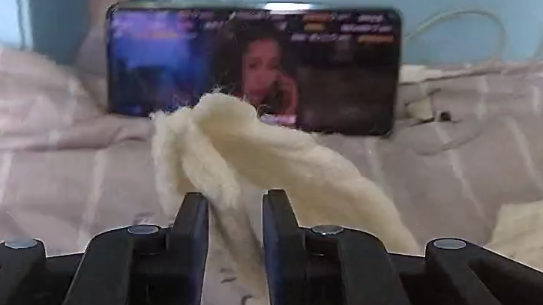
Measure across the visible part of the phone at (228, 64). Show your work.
Real span ≈ 15.9 cm
Edges: (107, 58), (398, 73)
Apparent span = sqrt((398 - 107)^2 + (73 - 58)^2) = 291 px
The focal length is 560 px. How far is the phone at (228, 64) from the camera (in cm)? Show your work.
Depth = focal length * real span / apparent span = 560 * 15.9 / 291 = 30.6 cm
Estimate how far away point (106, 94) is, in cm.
31.2
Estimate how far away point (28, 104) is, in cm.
28.3
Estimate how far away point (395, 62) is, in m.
0.300
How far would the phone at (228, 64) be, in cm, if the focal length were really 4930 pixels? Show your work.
Depth = focal length * real span / apparent span = 4930 * 15.9 / 291 = 269.4 cm
